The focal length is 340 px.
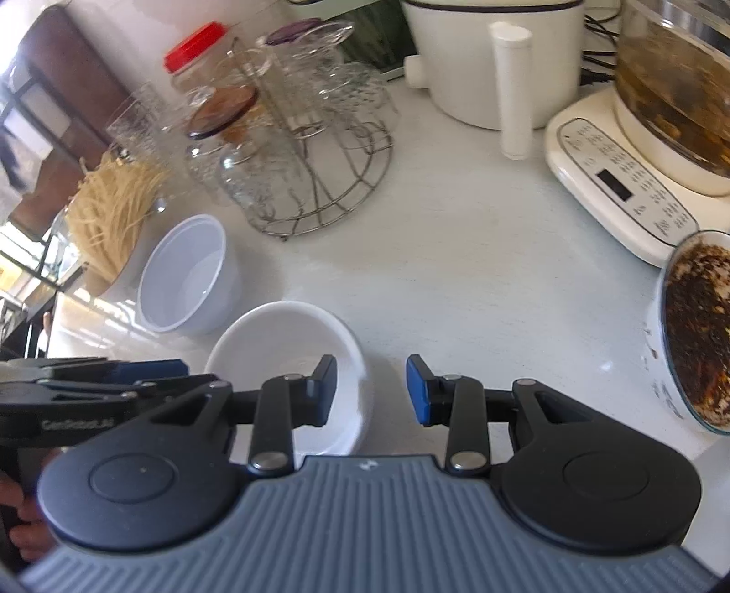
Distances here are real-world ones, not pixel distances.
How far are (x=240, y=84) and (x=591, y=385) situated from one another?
12.26 inches

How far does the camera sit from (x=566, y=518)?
0.036 meters

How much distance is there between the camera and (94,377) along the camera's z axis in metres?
0.153

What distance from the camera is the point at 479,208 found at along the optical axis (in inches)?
9.92

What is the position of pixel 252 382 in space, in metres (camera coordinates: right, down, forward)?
(-0.075, 0.063, 0.200)

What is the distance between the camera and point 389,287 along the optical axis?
9.68 inches

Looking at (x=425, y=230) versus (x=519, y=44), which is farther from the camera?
(x=425, y=230)

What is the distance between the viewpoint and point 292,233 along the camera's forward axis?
29.1 cm

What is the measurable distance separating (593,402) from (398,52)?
1.283 feet

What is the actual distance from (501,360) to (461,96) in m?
0.225

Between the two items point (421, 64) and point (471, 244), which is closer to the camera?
point (471, 244)

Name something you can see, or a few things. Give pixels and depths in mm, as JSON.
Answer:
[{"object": "white ceramic bowl", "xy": [282, 338], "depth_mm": 199}]

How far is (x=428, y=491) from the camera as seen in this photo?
47 millimetres

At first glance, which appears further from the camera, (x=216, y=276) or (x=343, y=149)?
(x=343, y=149)

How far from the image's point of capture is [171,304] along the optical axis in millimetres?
293

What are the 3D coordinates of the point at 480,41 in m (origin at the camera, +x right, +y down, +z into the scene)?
(0.082, -0.180, 0.193)

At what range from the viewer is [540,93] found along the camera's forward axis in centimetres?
22.0

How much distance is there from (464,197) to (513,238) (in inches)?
2.15
